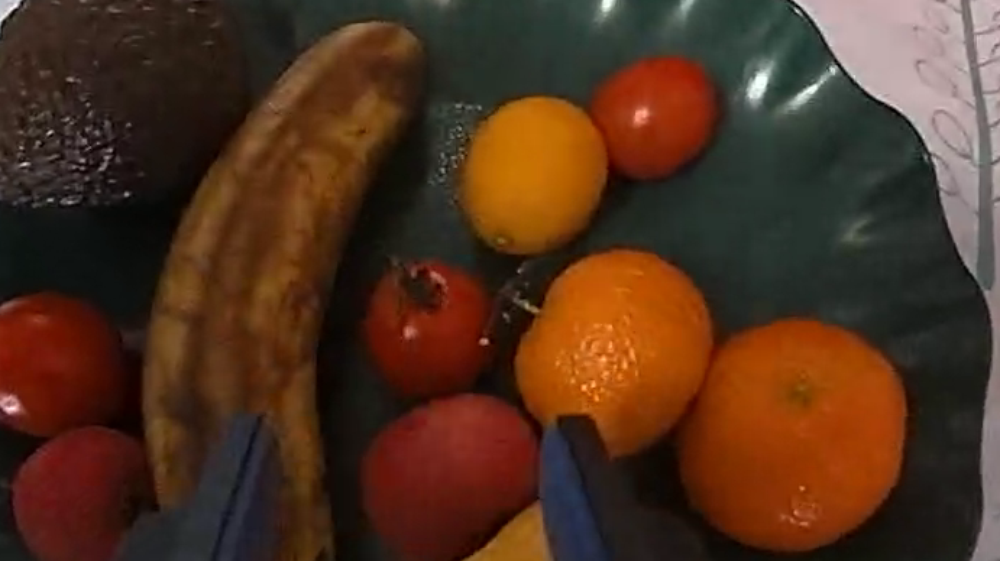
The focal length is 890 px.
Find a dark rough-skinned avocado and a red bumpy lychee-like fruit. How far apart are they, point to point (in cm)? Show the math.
Dark rough-skinned avocado: at (109, 81), depth ≈ 17.8 cm
Red bumpy lychee-like fruit: at (449, 473), depth ≈ 15.5 cm
Difference in the image plane ≈ 10.3 cm
Depth difference = 17.8 - 15.5 = 2.3 cm
Straight-line distance = √(difference in the image plane² + depth difference²) = √(10.3² + 2.3²) = 10.6 cm
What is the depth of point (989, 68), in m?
0.221
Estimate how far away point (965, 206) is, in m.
0.201
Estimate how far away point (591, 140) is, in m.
0.189
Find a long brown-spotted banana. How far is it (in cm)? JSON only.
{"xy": [268, 255], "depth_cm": 17.7}
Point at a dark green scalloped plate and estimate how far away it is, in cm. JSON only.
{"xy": [811, 81], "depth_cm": 20.1}
